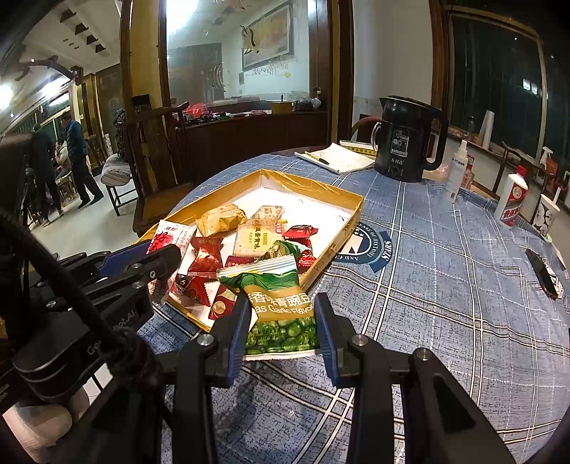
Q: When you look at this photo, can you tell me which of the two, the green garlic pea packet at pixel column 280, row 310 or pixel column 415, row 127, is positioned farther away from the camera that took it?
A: Pixel column 415, row 127 is the farther one.
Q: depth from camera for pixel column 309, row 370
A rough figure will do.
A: 174 mm.
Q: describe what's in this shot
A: A black gripper holds a green snack packet in front of an open box of wrapped snacks on a table in a large room, with a black jug and some bottles further back.
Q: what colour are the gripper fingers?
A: black
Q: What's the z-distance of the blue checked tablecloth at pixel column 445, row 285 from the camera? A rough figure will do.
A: Maybe 242 mm.
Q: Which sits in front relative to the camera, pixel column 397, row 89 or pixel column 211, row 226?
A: Pixel column 211, row 226 is closer.
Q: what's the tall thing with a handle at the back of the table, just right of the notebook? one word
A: Jug
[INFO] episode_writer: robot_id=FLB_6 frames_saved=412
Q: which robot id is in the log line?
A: FLB_6
